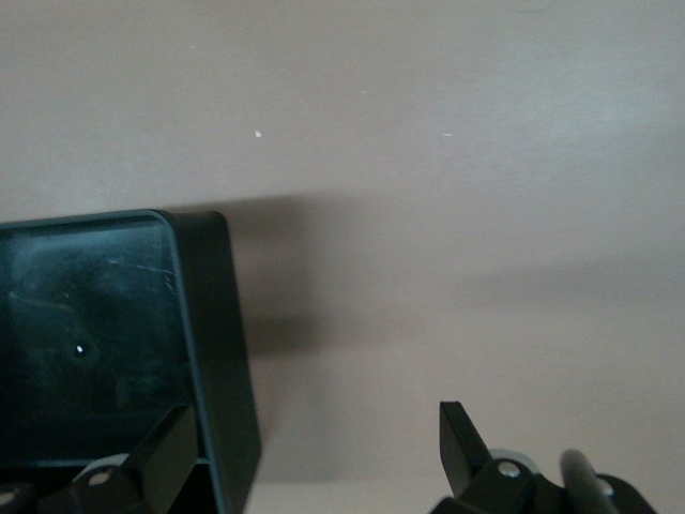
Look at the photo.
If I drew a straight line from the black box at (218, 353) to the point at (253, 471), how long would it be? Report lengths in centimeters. Taking depth into account, the black box at (218, 353) and the point at (253, 471) are 11.3 centimeters apart.
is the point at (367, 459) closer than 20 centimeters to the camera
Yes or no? No
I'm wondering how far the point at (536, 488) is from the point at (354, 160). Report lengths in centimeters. The direct distance between the point at (354, 160) and the point at (536, 488) works out to 24.3 centimeters.
